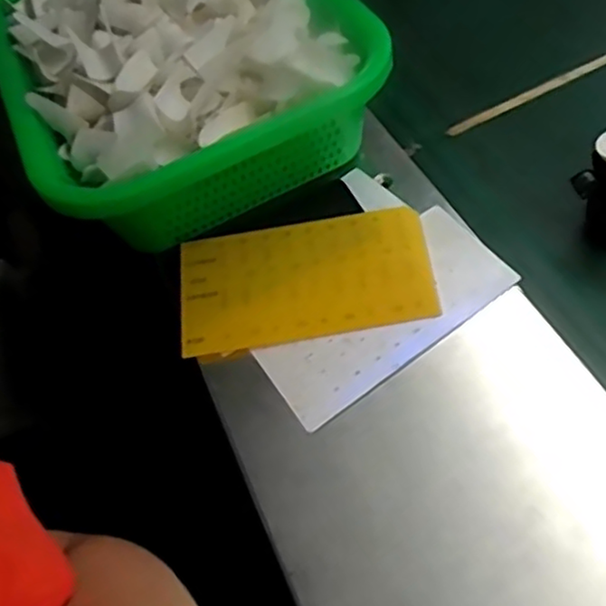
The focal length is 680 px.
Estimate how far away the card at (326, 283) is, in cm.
53.5
